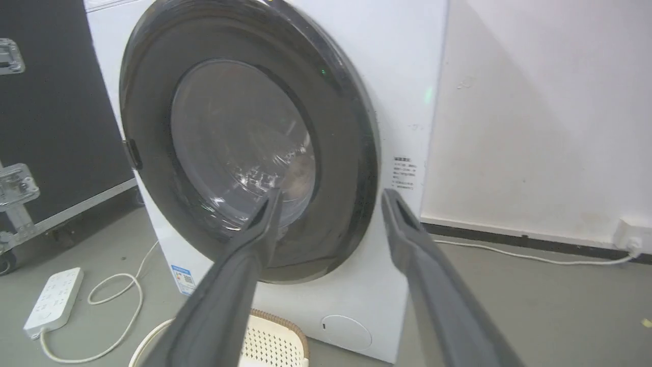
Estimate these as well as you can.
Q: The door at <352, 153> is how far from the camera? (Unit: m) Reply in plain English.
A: The door at <352, 153> appears at a camera distance of 0.315 m.
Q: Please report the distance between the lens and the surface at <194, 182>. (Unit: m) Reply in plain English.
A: The distance between the lens and the surface at <194, 182> is 0.516 m.
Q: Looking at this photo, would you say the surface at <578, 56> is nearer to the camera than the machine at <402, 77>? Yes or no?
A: No.
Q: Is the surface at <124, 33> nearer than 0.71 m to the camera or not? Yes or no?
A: Yes.
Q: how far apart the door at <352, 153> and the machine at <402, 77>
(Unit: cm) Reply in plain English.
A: The segment joining the door at <352, 153> and the machine at <402, 77> has a length of 11.0 cm.
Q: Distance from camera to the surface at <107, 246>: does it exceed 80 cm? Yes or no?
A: Yes.
